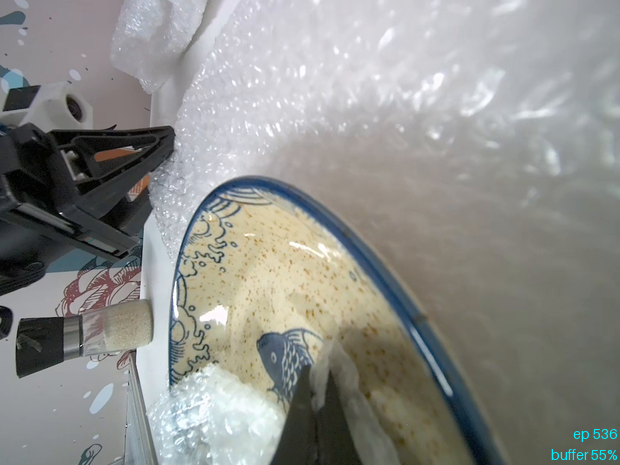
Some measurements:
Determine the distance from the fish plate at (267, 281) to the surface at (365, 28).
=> About 105mm.
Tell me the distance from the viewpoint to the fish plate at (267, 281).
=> About 129mm.
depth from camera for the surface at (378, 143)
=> About 88mm.
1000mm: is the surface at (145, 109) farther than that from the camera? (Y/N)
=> N.
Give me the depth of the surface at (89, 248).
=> About 195mm.
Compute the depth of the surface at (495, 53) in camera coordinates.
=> About 62mm.
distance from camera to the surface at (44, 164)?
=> About 174mm.
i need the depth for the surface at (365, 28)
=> About 89mm.
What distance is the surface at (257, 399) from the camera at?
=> About 133mm.
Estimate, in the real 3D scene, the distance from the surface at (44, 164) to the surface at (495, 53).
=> About 246mm.
